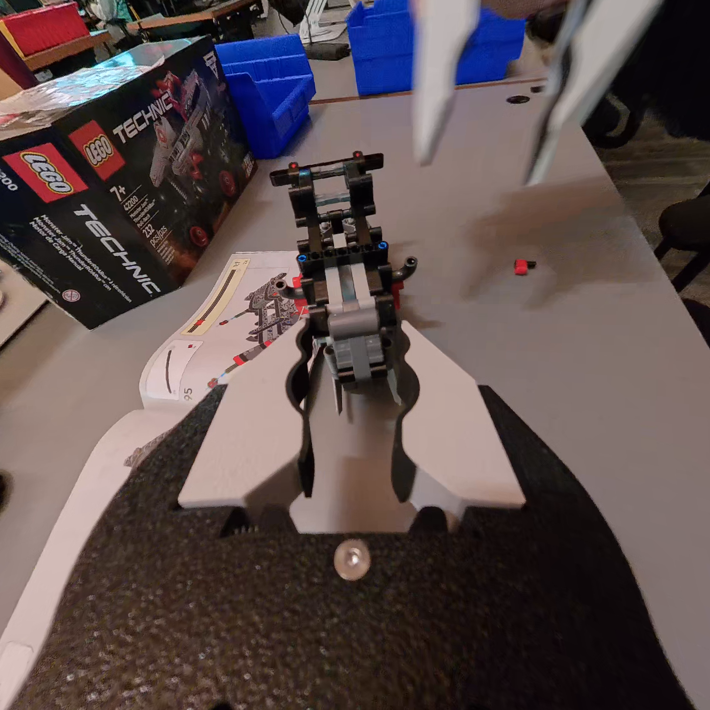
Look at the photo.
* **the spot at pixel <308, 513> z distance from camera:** 171 millimeters
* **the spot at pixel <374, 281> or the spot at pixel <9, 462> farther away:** The spot at pixel <9, 462>
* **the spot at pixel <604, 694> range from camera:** 38 millimeters
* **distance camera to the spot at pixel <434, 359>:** 106 millimeters
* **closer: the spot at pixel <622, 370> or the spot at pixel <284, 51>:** The spot at pixel <622, 370>
